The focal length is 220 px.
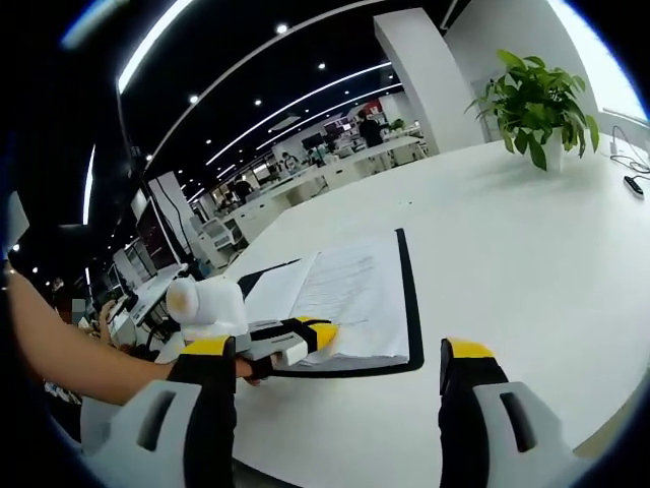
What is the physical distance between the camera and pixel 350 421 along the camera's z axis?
0.16 meters

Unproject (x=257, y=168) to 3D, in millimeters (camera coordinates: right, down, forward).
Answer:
(-2106, -2235, 5353)

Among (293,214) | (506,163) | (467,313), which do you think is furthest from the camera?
(293,214)

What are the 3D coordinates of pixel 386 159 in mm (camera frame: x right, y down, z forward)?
(1164, -2004, 4374)

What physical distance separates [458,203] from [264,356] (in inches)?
18.88

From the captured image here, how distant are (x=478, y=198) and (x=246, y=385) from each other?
1.898 feet

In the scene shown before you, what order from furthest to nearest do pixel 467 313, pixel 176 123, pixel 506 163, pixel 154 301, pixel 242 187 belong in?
pixel 242 187 → pixel 176 123 → pixel 506 163 → pixel 154 301 → pixel 467 313

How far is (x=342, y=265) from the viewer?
1.309 feet

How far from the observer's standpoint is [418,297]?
10.43 inches

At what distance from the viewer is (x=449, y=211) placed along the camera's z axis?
0.42 m

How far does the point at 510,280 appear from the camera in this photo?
8.03 inches

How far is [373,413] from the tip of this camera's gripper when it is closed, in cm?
10.6

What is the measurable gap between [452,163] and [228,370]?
932 millimetres

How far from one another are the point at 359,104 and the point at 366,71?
62.62 inches

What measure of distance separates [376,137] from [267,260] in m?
4.26

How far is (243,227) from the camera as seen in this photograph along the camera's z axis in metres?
2.88

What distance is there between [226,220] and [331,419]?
3432 millimetres

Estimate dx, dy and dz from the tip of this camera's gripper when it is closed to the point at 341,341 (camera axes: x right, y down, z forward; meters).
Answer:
(0.005, 0.049, 0.117)

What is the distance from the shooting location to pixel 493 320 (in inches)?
7.03

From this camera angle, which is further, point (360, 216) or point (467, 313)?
point (360, 216)

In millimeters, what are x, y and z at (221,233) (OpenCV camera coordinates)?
(-1785, -258, 3089)

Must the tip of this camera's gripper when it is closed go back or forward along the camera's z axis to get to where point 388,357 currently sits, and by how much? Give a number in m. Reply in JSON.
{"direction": "forward", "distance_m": 0.072}

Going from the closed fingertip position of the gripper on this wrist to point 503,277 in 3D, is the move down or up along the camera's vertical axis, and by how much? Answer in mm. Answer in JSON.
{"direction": "up", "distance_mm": 26}

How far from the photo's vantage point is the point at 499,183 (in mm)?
420

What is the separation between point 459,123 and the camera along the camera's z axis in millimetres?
2005

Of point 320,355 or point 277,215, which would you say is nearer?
point 320,355

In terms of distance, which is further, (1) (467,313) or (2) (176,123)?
(2) (176,123)
